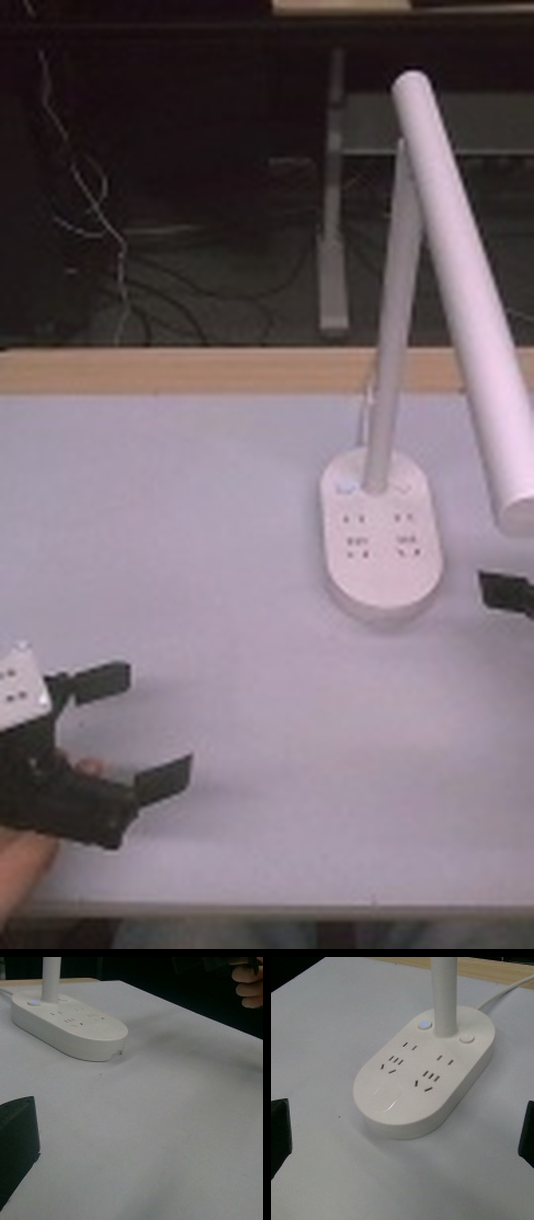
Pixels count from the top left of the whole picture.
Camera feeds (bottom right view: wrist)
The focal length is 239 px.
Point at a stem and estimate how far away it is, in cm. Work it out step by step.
Pixel: (444, 994)
Edge pixels: (433, 997), (456, 997)
Size in the image = 456 - 433 = 23 px
Physical size ≈ 2.1 cm
Distance from the camera = focal length · physical size / size in the image = 239 · 2.1 / 23 = 21.8 cm
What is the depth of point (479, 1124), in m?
0.218
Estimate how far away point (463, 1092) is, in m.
0.229
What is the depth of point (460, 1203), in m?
0.183
